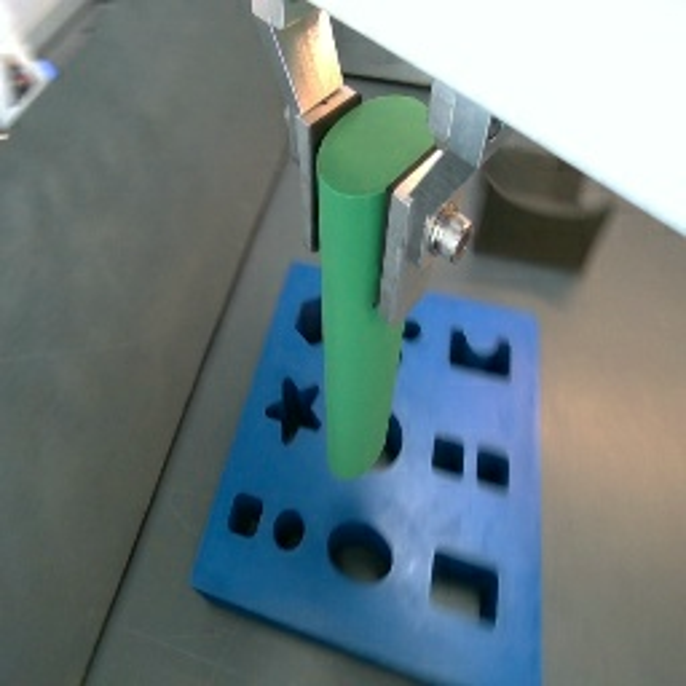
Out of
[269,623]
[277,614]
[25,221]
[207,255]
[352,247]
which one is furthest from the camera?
[207,255]

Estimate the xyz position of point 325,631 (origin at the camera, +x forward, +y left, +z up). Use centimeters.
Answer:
(26.5, 0.6, -13.6)

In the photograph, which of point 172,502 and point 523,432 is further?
point 172,502

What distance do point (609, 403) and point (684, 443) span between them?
2.39 inches

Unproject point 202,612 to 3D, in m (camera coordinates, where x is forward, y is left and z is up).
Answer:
(0.318, 0.101, -0.152)

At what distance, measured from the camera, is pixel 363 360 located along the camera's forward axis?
0.551ft

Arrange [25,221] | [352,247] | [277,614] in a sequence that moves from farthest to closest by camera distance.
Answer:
1. [25,221]
2. [277,614]
3. [352,247]

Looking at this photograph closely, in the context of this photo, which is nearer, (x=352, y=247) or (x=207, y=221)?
(x=352, y=247)

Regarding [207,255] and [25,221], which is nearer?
[25,221]

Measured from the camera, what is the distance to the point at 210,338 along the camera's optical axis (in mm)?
425

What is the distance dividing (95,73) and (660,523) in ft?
1.837

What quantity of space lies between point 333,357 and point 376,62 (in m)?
0.558

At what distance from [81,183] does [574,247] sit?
46.5 centimetres

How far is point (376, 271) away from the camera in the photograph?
136 mm

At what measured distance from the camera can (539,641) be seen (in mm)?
257

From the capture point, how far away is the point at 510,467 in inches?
12.03

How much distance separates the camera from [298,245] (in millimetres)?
480

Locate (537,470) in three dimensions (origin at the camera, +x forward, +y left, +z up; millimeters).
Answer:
(304, -147, -68)

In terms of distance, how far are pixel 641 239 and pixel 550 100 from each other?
497mm

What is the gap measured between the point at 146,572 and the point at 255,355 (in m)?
0.171

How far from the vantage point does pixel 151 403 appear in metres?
0.366

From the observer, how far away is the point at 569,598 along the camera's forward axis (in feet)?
1.021

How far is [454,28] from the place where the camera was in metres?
0.076
